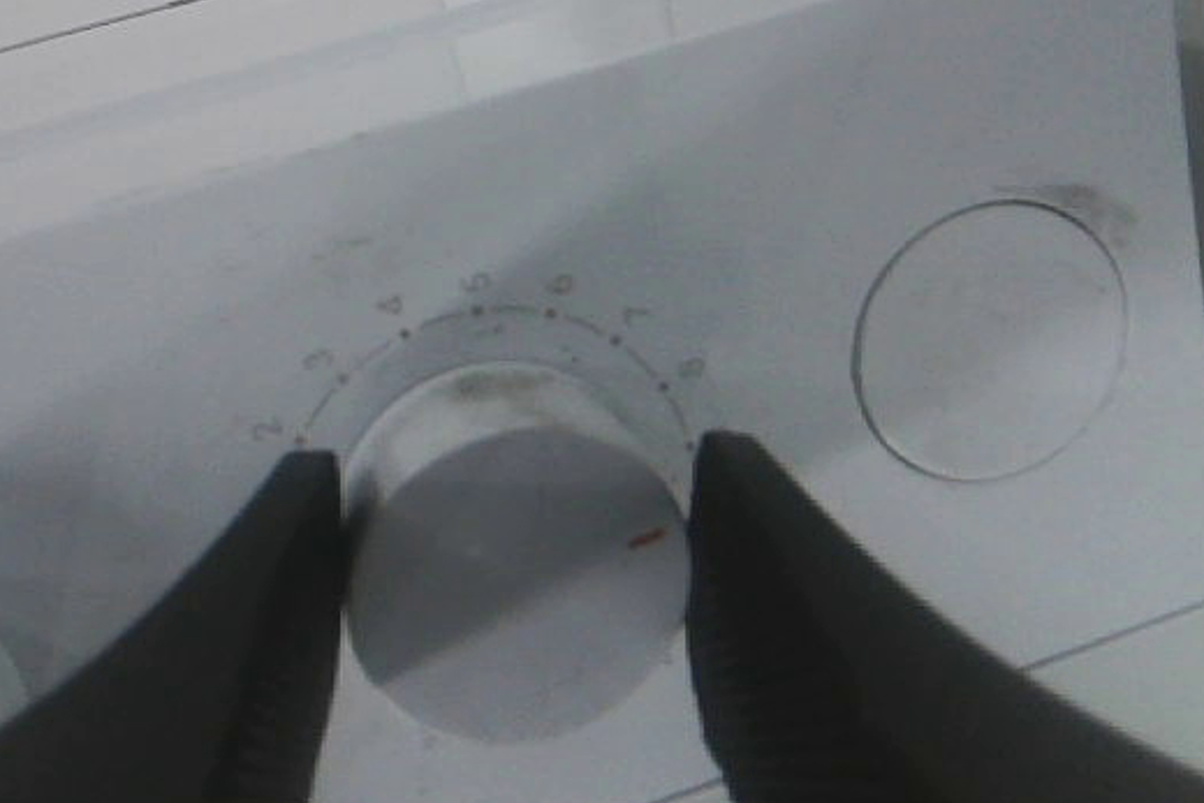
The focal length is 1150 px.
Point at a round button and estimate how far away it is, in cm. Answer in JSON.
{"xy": [989, 352], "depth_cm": 14.1}
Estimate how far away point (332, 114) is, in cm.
14.0
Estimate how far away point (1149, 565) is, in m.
0.153
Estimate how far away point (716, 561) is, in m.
0.101
